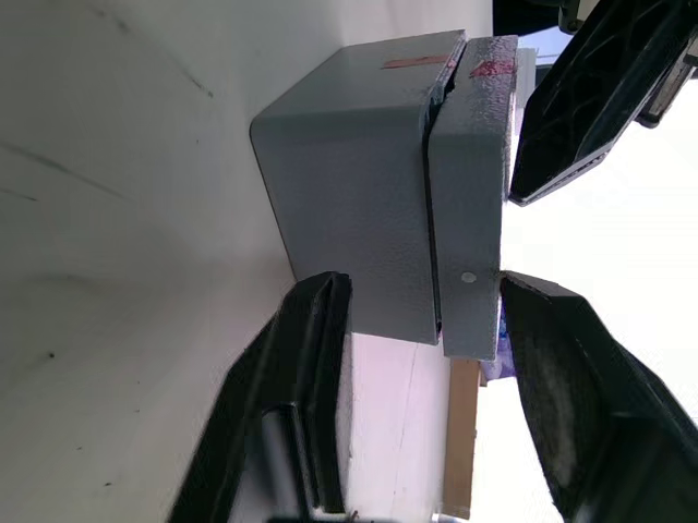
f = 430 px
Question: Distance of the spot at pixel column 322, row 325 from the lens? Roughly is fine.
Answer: 8 centimeters

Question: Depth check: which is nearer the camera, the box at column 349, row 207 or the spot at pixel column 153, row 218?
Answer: the spot at pixel column 153, row 218

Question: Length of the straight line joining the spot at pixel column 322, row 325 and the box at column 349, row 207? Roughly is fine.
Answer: 3 centimeters

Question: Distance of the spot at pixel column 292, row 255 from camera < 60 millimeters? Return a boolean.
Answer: false

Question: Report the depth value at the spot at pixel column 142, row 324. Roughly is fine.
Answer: 7 centimeters

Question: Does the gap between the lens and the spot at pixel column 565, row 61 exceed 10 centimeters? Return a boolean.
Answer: true

